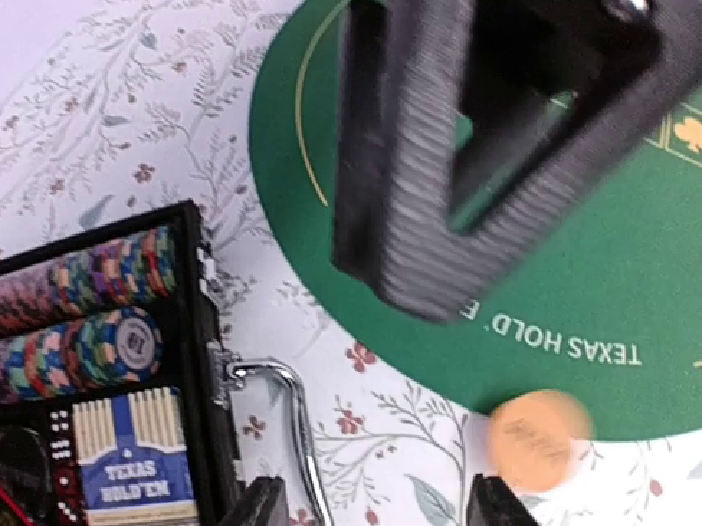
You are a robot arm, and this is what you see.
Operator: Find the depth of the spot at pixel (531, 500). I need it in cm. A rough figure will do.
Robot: The depth of the spot at pixel (531, 500) is 21 centimeters.
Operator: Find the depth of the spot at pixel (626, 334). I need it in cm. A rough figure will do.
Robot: The depth of the spot at pixel (626, 334) is 24 centimeters.
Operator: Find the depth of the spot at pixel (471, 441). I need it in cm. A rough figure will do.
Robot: The depth of the spot at pixel (471, 441) is 23 centimeters.
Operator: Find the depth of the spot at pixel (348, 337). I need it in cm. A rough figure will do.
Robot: The depth of the spot at pixel (348, 337) is 26 centimeters.
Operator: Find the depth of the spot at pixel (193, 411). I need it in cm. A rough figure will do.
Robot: The depth of the spot at pixel (193, 411) is 21 centimeters.
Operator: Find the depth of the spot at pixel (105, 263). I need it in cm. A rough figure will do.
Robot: The depth of the spot at pixel (105, 263) is 24 centimeters.
